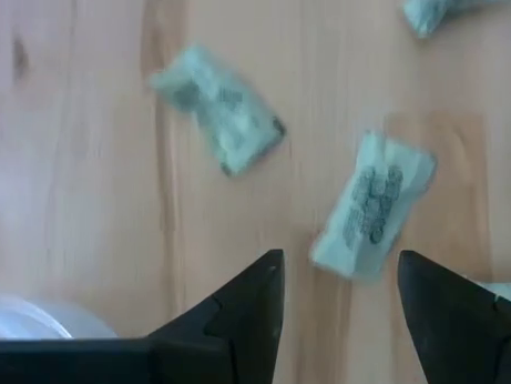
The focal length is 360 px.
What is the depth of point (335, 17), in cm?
15.9
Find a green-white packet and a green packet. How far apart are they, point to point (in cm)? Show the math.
Green-white packet: at (387, 184), depth ≈ 15.5 cm
Green packet: at (200, 87), depth ≈ 15.9 cm
Gap across the image ≈ 9.3 cm
Depth gap = 15.9 - 15.5 = 0.4 cm
Straight-line distance = √(gap across the image² + depth gap²) = √(9.3² + 0.4²) = 9.3 cm
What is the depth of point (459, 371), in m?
0.072
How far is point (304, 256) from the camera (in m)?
0.158
